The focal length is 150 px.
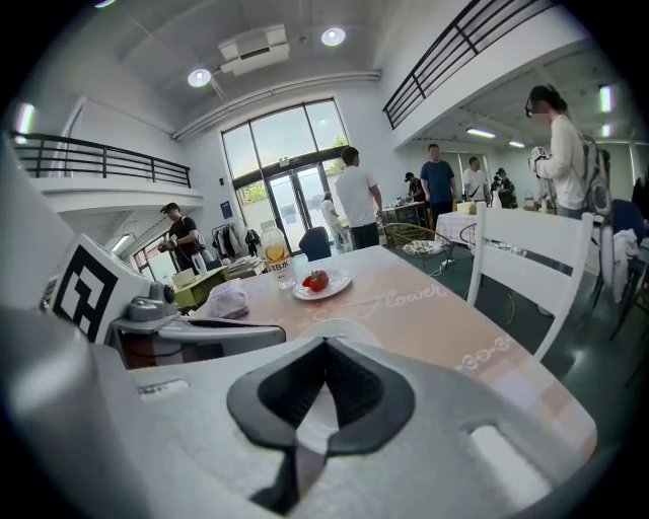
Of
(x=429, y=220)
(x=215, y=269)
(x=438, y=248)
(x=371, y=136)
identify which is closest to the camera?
(x=438, y=248)

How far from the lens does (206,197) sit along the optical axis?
3.368 metres

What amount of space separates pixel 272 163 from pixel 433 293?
4.446m

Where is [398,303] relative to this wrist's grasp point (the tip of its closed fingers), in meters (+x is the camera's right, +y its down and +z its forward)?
(0.127, 0.020, 0.132)

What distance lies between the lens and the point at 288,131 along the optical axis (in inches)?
128.56

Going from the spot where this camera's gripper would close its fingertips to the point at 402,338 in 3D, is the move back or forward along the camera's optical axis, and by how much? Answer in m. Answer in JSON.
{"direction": "forward", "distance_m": 0.066}

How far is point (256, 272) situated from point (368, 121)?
4.653 m

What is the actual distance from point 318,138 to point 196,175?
3.536 metres

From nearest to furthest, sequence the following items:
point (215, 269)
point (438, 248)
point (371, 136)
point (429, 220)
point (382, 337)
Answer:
point (382, 337), point (438, 248), point (215, 269), point (429, 220), point (371, 136)

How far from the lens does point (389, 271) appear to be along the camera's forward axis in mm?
356

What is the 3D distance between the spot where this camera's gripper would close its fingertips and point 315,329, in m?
0.119

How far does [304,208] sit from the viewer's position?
12.783 ft

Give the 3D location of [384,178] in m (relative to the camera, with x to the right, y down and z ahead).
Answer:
(1.499, -2.097, 3.527)

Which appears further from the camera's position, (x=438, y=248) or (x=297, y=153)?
(x=297, y=153)

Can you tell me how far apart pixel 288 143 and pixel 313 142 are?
2.169 ft

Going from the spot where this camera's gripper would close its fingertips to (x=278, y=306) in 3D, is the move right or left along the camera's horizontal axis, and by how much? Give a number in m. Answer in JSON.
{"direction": "left", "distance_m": 0.103}

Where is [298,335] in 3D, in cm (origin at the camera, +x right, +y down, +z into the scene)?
(-4.5, 12.0, 23.1)

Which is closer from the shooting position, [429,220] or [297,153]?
[429,220]

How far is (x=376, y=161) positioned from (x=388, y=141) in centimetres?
71.7

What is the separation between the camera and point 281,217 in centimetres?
393.4

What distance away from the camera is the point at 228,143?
3230mm

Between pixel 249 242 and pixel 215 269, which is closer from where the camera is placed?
pixel 215 269

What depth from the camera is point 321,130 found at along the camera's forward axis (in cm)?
330.7

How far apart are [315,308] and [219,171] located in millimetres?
4757

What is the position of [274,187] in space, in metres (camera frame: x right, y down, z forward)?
(-1.376, -1.942, 3.707)

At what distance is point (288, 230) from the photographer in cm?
403.4

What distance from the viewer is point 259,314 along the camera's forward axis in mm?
319
